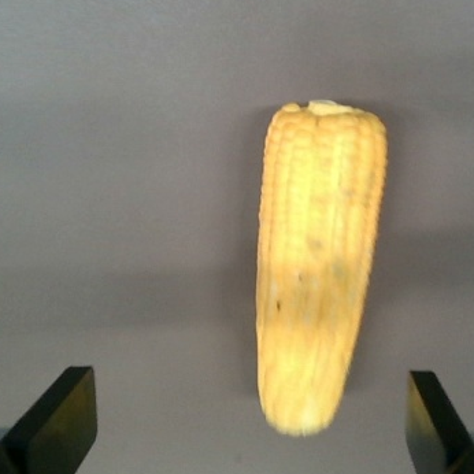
> In the left-right direction, how far is the cob at 315,263 from the fingers (m)? A rough figure will do. Number only. Count left as positive.
-0.02
> How far forward, along the gripper's axis, is the cob at 315,263 from the tips of the jaws (m)? A rough figure will do. Number only.
0.05
> Up or down, going by the wrist camera, to point the end effector at the cob at 315,263?
up
